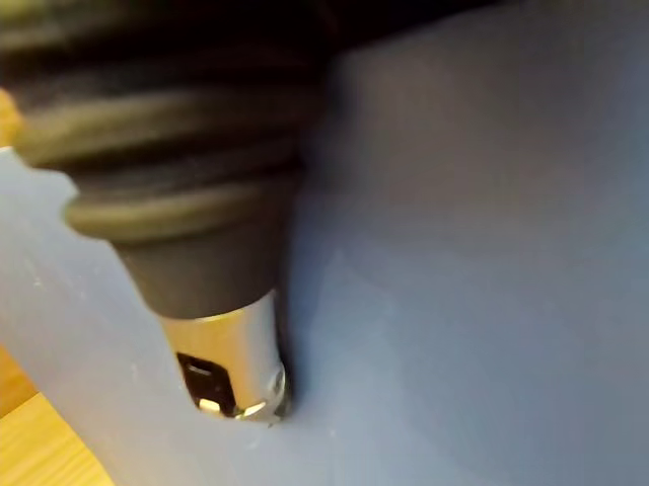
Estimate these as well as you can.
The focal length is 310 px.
**From the camera, how far is the point at [245, 284]?
(A) 75 millimetres
(B) 42 millimetres**
(A) 75 millimetres

**Depth reading at the point at [164, 220]?
(A) 29 millimetres
(B) 62 millimetres
(C) 7 millimetres
(D) 14 millimetres**
(B) 62 millimetres

**How do the point at [263, 168] and the point at [360, 92] compare, which is closer to the camera?
(A) the point at [263, 168]
(B) the point at [360, 92]**
(A) the point at [263, 168]

**What's the length of the vector from the point at [245, 284] to the point at [164, 220]? [millimeters]**
24 millimetres

**Need to know if the point at [46, 129] is further from the camera than the point at [441, 38].
(A) Yes
(B) No**
(B) No

**From the camera, how far is the point at [257, 119]?
(A) 25 millimetres
(B) 38 millimetres
(C) 16 millimetres
(D) 58 millimetres**
(D) 58 millimetres

**From the point at [263, 168], how far is the point at [441, 38]?
(A) 37 millimetres
(B) 67 millimetres
(C) 20 millimetres**
(B) 67 millimetres

